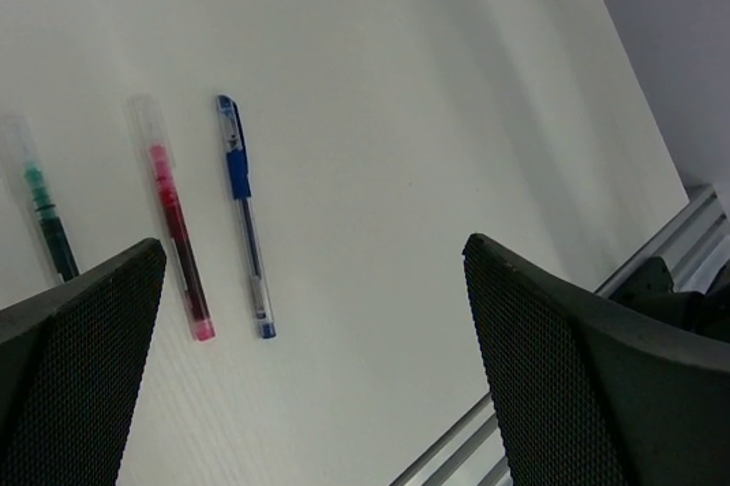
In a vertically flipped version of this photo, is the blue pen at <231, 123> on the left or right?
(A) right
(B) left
(B)

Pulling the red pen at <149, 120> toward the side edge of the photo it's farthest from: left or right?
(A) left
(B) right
(B)

